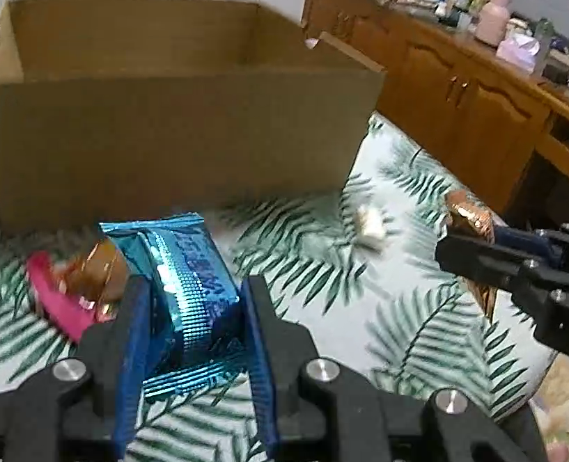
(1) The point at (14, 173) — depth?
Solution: 23.1 centimetres
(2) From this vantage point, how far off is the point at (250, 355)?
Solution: 10.7 centimetres
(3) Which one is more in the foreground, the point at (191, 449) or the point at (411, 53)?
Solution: The point at (191, 449)
